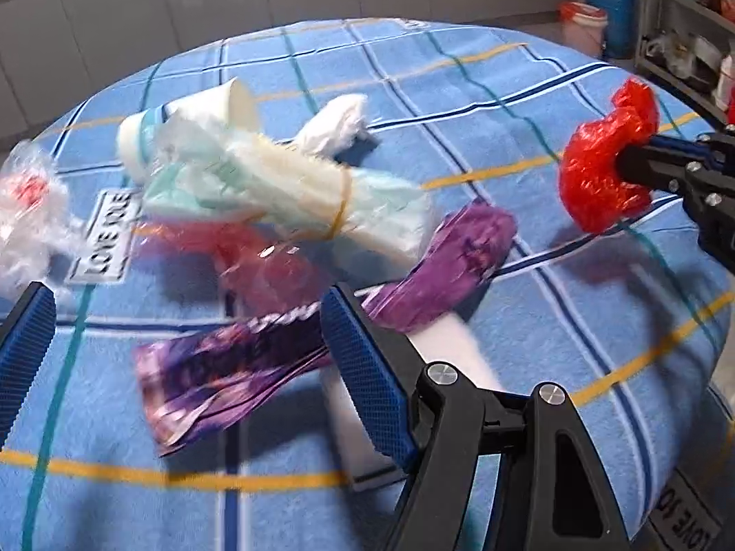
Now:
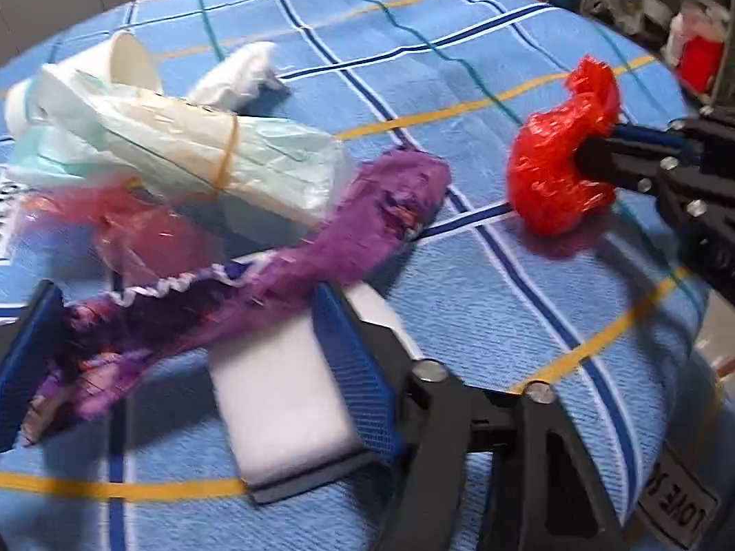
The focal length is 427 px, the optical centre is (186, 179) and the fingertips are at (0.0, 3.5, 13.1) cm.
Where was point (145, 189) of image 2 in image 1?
[269, 226]
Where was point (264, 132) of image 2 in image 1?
[371, 183]
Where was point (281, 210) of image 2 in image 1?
[382, 250]
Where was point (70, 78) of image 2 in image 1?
[206, 124]
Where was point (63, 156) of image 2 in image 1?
[198, 192]
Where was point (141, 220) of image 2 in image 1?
[267, 255]
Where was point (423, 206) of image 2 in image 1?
[495, 251]
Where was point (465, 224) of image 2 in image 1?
[526, 266]
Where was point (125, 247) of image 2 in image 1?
[256, 278]
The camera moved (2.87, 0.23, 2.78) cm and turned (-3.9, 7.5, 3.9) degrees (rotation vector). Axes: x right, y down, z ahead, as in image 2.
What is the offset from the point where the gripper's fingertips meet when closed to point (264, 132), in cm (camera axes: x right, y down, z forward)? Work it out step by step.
Match in image 1: (371, 183)
Lens distortion: too large to triangulate
Estimated depth: about 15.8 cm
Right of the camera = (x - centre x) * depth / focal length = (264 - 186) * 15.8 / 427 = 2.9 cm
Down from the camera = (y - centre y) * depth / focal length = (132 - 179) * 15.8 / 427 = -1.7 cm
From the fingertips = (right, down, depth) - fingertips = (2.9, -1.7, 15.8) - (0.0, 3.5, 13.1) = (2.9, -5.2, 2.7) cm
Would the fingertips close on that exact spot? no
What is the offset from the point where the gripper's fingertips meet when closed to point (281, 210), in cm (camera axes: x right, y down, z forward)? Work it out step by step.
Match in image 1: (382, 250)
Lens distortion: too large to triangulate
Estimated depth: about 14.4 cm
Right of the camera = (x - centre x) * depth / focal length = (281 - 186) * 14.4 / 427 = 3.2 cm
Down from the camera = (y - centre y) * depth / focal length = (210 - 179) * 14.4 / 427 = 1.0 cm
From the fingertips = (right, down, depth) - fingertips = (3.2, 1.0, 14.4) - (0.0, 3.5, 13.1) = (3.2, -2.5, 1.3) cm
Would the fingertips close on that exact spot? no
